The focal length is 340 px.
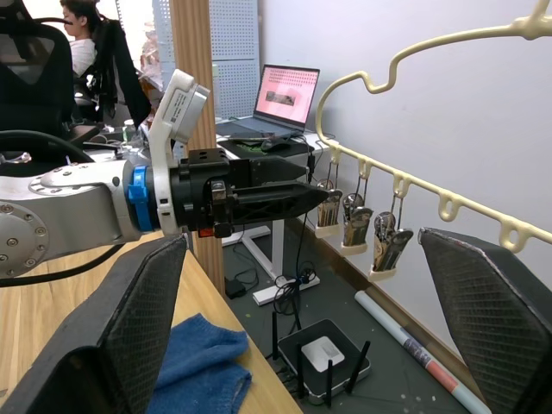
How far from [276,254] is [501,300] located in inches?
51.83

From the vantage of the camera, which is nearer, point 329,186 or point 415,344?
point 329,186

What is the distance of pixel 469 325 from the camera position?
0.081 metres

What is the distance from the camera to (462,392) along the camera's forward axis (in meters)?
1.011

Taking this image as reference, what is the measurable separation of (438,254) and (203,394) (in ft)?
1.049

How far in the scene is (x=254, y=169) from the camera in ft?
0.933

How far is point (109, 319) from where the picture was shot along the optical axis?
6.1cm

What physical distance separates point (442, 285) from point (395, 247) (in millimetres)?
147

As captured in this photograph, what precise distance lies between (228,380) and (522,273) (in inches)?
13.34

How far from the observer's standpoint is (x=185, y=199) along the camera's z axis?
234mm

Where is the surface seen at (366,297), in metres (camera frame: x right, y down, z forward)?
(0.357, 0.365, 1.334)

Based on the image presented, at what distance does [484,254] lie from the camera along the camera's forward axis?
76 mm

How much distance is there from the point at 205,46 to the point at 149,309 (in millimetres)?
423

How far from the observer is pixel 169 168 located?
23.5 centimetres

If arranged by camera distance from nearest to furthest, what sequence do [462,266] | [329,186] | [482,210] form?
[462,266] < [482,210] < [329,186]

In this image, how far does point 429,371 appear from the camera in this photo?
108.6 centimetres

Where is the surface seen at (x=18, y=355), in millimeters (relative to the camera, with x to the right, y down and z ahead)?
(-290, 169, 374)

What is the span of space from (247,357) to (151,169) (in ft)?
0.802

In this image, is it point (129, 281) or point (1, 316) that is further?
point (1, 316)

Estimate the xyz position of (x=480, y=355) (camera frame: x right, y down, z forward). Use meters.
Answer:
(0.047, 0.034, 0.076)

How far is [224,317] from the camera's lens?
42.9 cm

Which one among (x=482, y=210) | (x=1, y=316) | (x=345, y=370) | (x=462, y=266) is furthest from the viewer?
(x=345, y=370)

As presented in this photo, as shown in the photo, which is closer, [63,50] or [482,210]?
[482,210]
